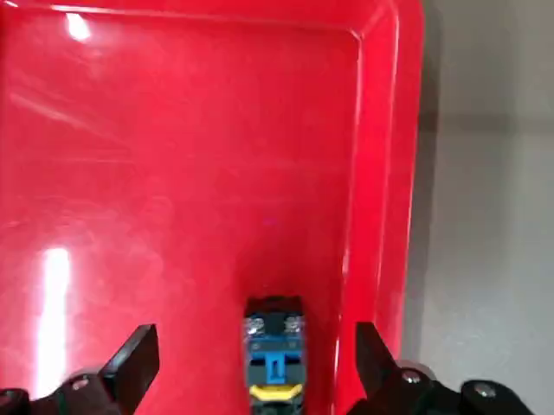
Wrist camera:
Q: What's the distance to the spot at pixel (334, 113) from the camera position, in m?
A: It's 0.192 m away.
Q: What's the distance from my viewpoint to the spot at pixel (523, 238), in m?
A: That's 0.197 m.
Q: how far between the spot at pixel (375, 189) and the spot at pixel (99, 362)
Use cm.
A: Somewhere around 18.4 cm.
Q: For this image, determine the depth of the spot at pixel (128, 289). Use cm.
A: 19.3 cm, roughly.
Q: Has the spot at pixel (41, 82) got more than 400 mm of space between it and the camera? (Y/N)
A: N
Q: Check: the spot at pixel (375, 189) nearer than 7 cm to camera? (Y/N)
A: N
